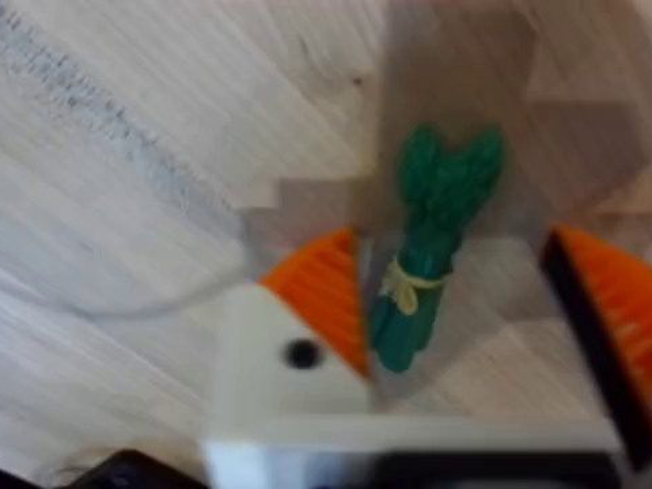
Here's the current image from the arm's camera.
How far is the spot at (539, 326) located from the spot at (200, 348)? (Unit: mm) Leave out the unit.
146
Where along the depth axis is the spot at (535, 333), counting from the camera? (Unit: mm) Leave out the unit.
212
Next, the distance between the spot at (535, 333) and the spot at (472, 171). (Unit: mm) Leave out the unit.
79
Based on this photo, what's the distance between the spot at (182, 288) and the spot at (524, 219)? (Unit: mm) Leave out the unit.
137
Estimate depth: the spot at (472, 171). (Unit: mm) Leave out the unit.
185
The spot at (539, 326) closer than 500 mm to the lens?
Yes
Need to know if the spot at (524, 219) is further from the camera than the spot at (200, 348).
No
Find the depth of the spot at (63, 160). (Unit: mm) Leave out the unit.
176
